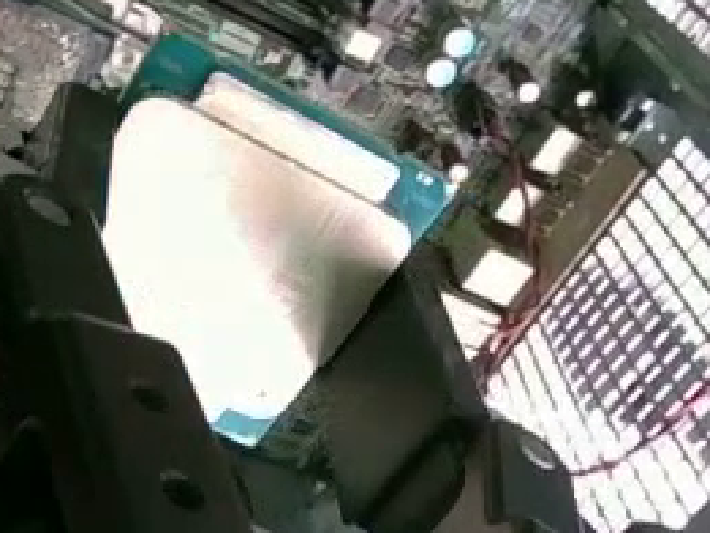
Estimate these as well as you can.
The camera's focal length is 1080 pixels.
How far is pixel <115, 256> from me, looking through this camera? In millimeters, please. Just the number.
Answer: 140
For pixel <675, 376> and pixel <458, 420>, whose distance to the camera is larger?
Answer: pixel <675, 376>
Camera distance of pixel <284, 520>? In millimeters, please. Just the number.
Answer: 356
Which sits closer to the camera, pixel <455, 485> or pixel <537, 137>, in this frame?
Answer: pixel <455, 485>
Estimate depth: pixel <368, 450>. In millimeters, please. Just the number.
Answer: 141
